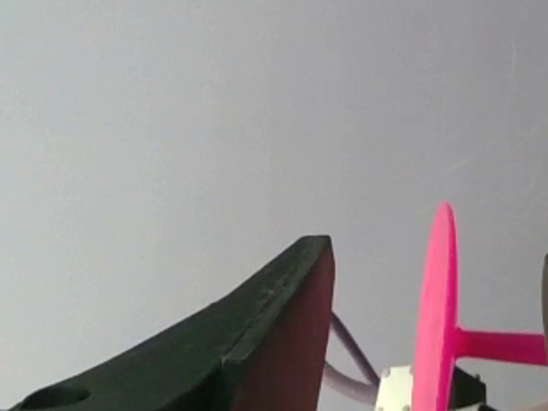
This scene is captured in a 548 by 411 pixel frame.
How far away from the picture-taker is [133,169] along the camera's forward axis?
0.892 meters

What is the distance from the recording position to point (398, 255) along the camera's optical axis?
87.5 cm

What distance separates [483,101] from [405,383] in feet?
2.083

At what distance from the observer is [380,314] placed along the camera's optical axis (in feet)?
2.892

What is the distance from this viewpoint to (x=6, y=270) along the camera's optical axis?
2.992ft

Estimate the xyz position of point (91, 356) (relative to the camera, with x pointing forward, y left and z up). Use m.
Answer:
(0.911, 0.190, -0.163)

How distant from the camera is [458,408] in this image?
244mm

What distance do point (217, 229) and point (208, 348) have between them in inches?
31.55

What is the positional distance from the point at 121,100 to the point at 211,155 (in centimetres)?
11.4

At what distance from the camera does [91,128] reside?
2.931ft

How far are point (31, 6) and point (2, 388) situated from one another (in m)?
0.414

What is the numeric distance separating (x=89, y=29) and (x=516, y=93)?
47.9 centimetres

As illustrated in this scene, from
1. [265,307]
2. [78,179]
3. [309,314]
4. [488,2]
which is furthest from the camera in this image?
[78,179]

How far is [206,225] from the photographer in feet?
2.921

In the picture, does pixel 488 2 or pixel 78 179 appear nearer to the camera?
pixel 488 2

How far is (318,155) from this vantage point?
2.867ft

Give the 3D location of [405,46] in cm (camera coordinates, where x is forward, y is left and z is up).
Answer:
(85.6, -14.8, 18.0)

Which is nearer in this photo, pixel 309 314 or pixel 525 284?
pixel 309 314

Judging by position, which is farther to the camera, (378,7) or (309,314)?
(378,7)

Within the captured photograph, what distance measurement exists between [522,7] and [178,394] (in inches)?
33.74

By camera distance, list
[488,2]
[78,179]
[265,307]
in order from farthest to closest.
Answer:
[78,179] > [488,2] > [265,307]

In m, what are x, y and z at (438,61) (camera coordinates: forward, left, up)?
(0.854, -0.187, 0.165)

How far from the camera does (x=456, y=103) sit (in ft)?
2.807
